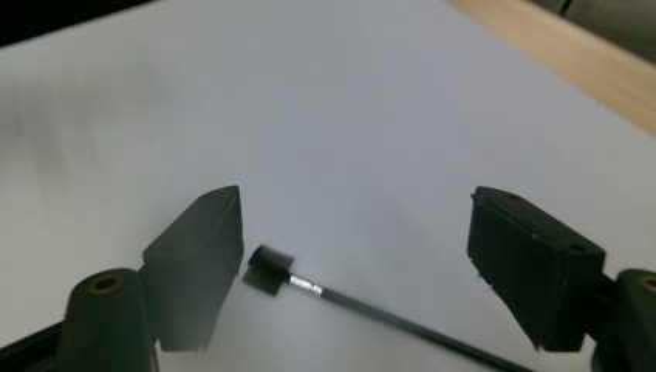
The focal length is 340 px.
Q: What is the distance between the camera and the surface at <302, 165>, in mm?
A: 243
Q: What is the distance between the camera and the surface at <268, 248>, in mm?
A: 207
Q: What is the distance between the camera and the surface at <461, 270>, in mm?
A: 191
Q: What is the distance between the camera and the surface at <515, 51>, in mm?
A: 293
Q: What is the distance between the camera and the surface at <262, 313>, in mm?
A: 188
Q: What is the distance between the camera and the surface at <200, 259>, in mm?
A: 67
